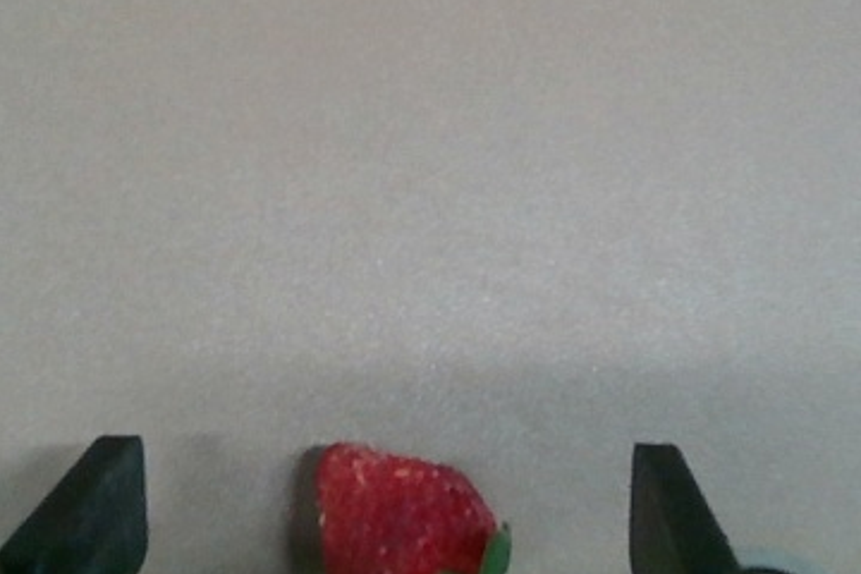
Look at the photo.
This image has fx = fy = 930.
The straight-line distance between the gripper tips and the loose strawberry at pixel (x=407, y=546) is 1.3 centimetres.
